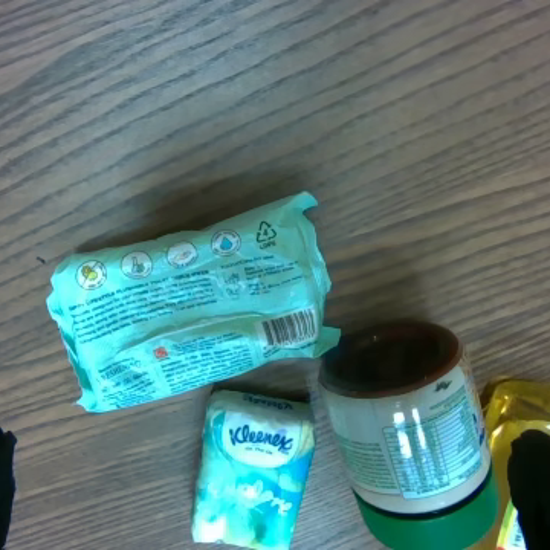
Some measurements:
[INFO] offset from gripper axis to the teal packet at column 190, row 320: left: 3.7 centimetres and down: 3.8 centimetres
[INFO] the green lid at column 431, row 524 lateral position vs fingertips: right: 6.6 centimetres
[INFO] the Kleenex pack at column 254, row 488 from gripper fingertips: 15.9 centimetres
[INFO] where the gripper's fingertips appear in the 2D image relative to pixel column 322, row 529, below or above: above
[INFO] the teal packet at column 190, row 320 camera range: 21.8 centimetres
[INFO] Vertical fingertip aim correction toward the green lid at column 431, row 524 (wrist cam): down
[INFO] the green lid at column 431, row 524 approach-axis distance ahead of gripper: 7.3 centimetres
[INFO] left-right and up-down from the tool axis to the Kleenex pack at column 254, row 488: left: 1.0 centimetres and down: 12.2 centimetres
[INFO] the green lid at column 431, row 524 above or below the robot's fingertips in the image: below
